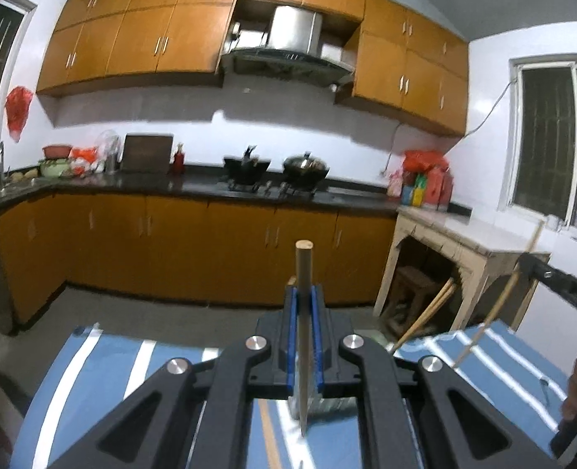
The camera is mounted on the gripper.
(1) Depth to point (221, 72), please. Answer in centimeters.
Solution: roughly 143.9 centimeters
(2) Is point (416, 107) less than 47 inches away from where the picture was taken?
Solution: no
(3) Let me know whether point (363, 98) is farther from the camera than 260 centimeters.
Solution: no
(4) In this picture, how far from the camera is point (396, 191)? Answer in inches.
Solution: roughly 79.6 inches
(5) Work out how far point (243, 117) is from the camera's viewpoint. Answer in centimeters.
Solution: roughly 174.4 centimeters
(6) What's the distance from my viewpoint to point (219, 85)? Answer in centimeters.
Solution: roughly 159.4 centimeters
